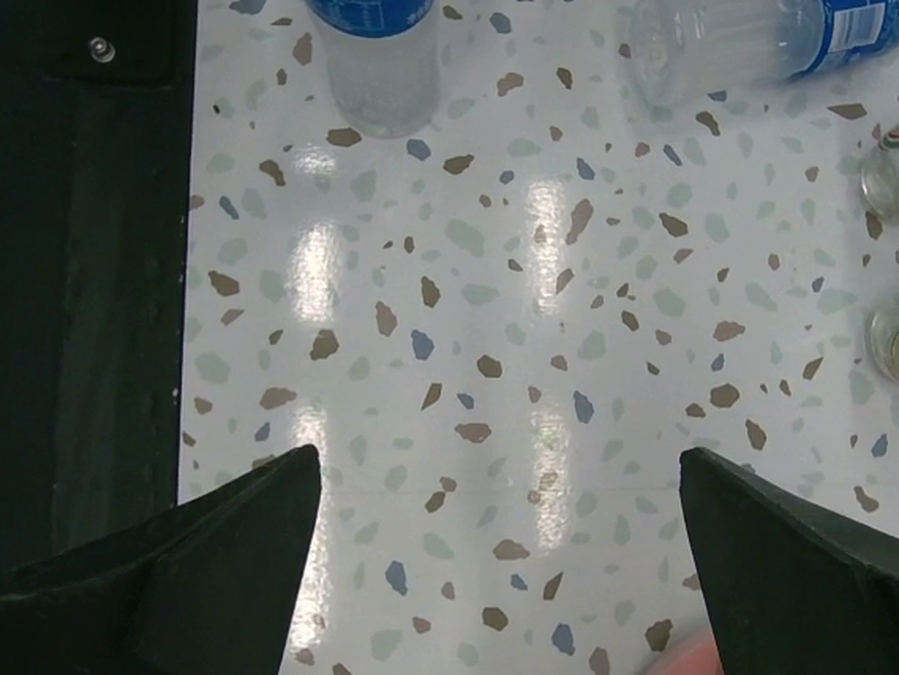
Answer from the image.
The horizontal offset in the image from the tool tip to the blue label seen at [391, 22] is 5 cm to the left.
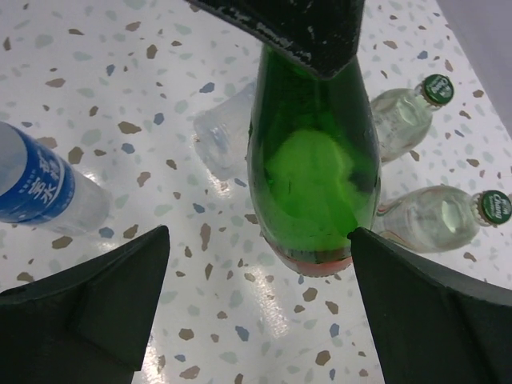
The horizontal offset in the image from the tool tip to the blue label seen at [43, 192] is 15 cm to the left.
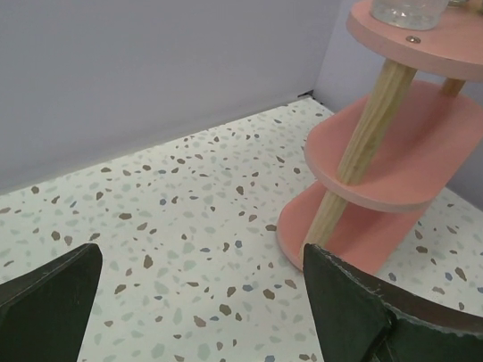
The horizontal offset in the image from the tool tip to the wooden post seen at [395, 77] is 17 cm to the right.
